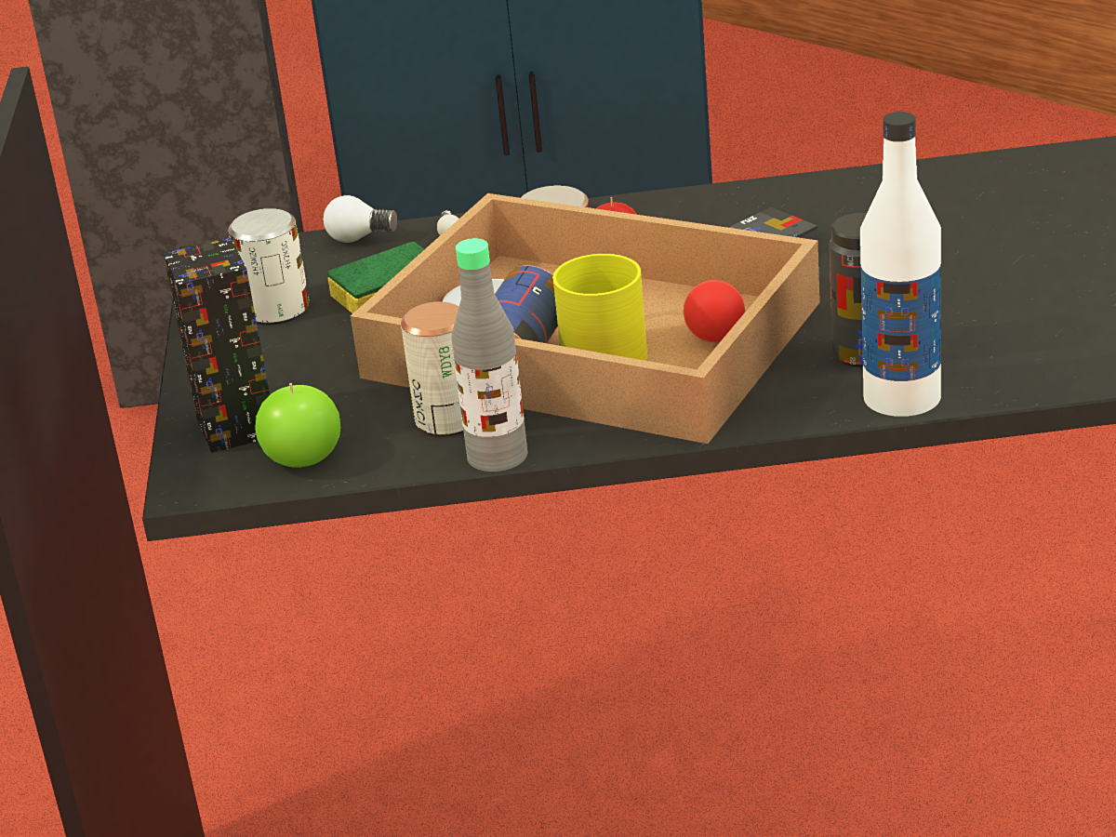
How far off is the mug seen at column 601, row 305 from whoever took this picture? about 2.24 m
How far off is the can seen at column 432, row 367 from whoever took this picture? about 2.18 m
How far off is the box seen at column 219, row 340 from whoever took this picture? about 2.18 m
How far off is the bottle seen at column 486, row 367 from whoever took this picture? about 2.10 m
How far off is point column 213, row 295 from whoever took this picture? about 2.16 m
